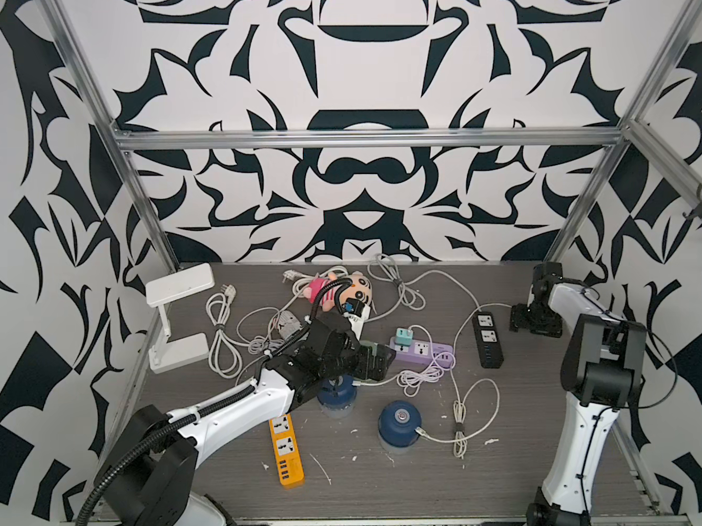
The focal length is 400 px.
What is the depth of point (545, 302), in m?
0.82
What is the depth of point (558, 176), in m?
1.04
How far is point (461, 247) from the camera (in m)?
1.22
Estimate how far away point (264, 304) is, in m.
1.12
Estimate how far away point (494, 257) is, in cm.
126.2
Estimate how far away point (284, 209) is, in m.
1.11
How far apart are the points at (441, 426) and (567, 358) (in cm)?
34.8
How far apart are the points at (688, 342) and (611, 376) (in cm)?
31.8
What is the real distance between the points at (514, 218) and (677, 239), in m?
0.41
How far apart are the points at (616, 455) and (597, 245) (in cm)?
52.2
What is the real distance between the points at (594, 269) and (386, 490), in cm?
78.8
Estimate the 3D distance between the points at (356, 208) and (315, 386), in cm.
63.0
